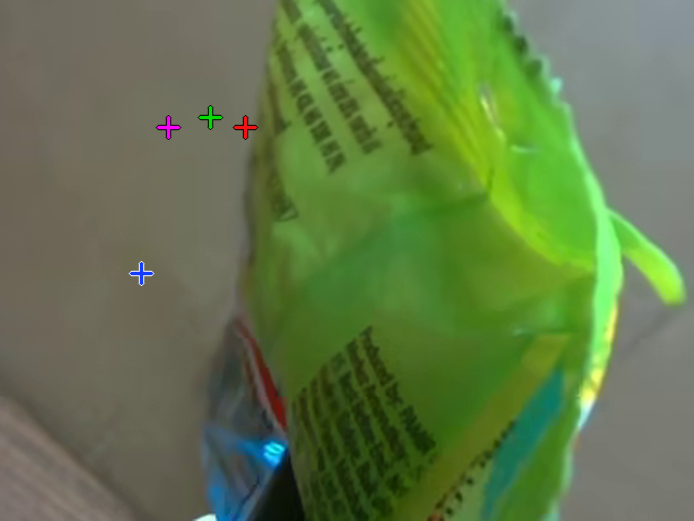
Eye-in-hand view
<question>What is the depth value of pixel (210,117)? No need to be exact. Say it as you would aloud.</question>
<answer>twenty-eight centimetres</answer>
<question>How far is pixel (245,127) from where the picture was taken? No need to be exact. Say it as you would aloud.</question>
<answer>twenty-eight centimetres</answer>
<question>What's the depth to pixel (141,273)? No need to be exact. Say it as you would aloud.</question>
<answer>thirty centimetres</answer>
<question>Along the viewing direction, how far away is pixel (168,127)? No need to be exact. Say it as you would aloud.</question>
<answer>twenty-eight centimetres</answer>
